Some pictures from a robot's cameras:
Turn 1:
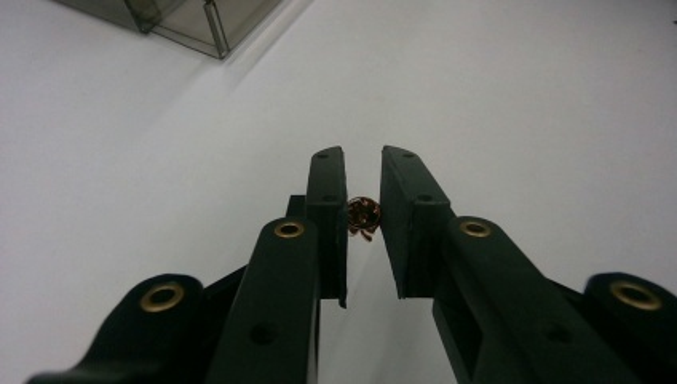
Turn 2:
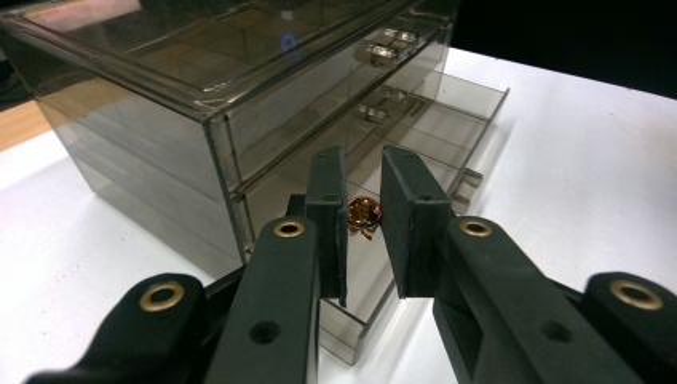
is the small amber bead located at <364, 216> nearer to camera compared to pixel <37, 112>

Yes

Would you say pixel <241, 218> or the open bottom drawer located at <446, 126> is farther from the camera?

open bottom drawer located at <446, 126>

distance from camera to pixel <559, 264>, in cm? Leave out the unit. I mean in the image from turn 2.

19.0

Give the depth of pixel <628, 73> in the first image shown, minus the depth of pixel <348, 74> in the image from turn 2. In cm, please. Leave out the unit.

2.9

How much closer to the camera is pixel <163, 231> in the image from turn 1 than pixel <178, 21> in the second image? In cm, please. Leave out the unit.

5.9

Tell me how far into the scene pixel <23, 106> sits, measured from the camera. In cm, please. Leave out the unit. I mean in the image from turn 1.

17.4

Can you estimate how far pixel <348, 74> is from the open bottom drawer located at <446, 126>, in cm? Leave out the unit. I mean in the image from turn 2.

14.7

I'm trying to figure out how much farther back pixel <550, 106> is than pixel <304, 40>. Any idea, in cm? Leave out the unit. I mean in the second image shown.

17.7

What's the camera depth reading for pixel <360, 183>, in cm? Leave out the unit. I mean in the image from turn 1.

15.1

